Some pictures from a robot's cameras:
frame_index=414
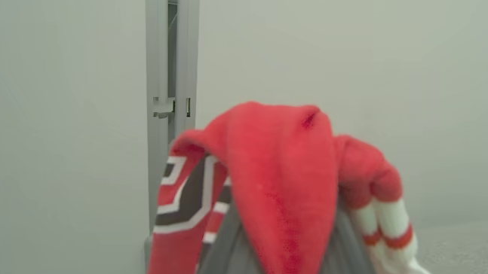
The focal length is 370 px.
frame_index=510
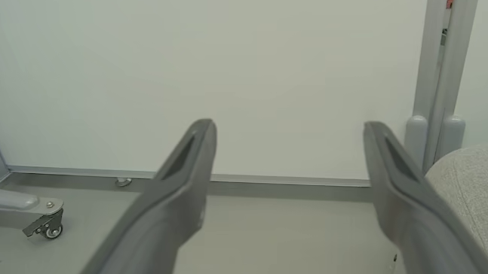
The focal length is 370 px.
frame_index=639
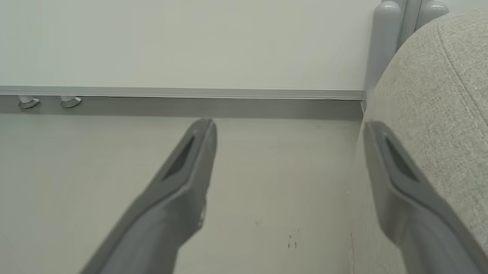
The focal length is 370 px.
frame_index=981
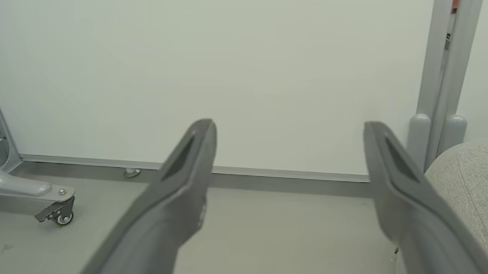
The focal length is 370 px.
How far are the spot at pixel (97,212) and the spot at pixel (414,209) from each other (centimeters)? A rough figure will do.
91
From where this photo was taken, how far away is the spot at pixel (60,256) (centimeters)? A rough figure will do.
79
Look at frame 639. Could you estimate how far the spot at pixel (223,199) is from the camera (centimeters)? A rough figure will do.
56
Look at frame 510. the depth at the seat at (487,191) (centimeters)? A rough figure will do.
35
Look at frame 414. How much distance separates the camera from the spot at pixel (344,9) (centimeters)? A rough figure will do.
67
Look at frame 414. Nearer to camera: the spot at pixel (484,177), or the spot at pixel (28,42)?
spot at pixel (28,42)
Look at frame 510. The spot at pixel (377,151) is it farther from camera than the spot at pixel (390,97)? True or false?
False
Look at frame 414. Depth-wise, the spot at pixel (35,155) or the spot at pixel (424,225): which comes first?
spot at pixel (35,155)
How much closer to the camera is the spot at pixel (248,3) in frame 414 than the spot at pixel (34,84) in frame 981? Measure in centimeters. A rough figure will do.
22
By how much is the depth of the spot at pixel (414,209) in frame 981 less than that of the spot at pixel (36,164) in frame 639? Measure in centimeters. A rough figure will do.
58
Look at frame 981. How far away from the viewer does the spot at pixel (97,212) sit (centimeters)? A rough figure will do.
89
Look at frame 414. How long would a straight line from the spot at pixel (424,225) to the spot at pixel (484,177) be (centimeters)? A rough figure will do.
21
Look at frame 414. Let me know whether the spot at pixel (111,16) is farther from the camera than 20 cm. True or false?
True
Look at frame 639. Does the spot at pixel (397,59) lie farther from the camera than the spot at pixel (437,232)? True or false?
True
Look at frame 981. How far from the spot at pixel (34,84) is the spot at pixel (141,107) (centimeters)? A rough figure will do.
25
